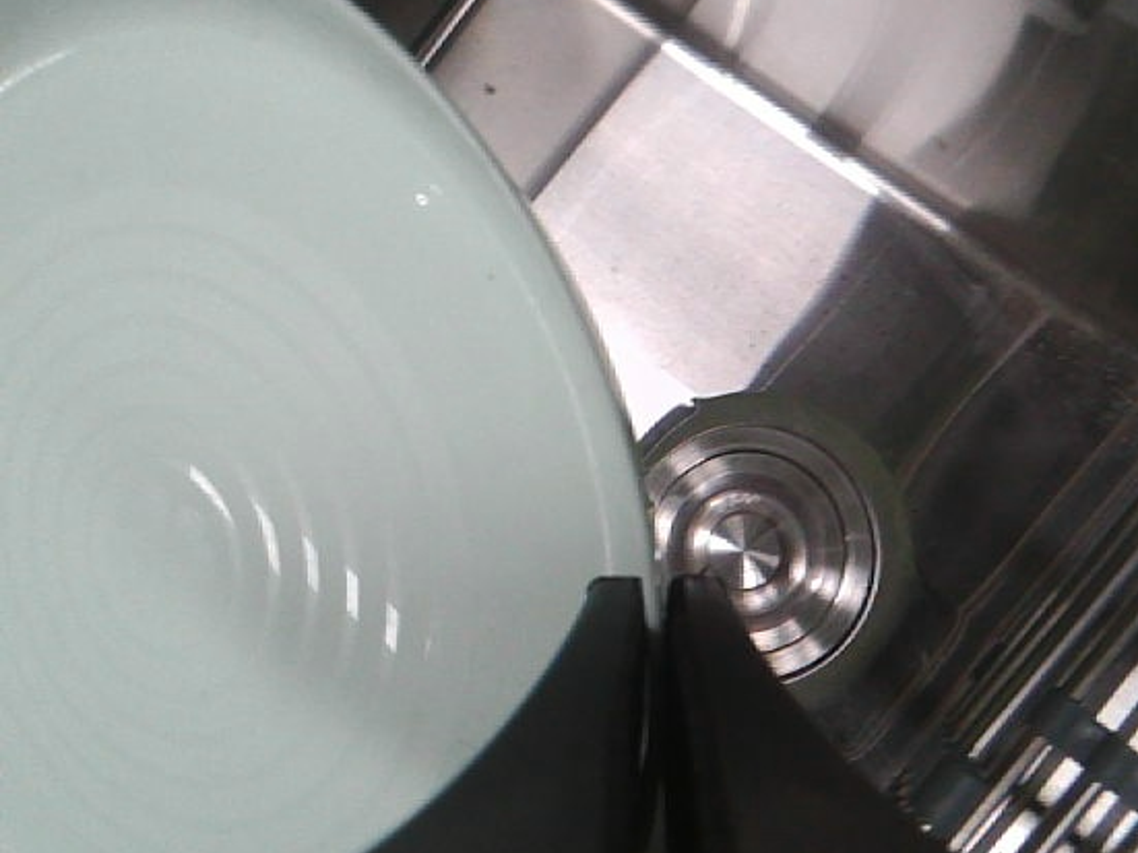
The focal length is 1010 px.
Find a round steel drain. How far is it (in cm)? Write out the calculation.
Pixel: (763, 542)
Edge pixels: (677, 423), (892, 628)
Apparent size = √((892 - 677)² + (628 - 423)²) = 297 px
True size ≈ 12.9 cm
Depth = focal length × true size / apparent size = 1010 × 12.9 / 297 = 43.9 cm
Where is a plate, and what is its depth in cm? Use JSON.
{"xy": [250, 453], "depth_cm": 14.8}
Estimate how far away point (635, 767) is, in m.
0.083
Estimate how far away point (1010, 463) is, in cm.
42.2
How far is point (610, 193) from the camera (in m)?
0.485
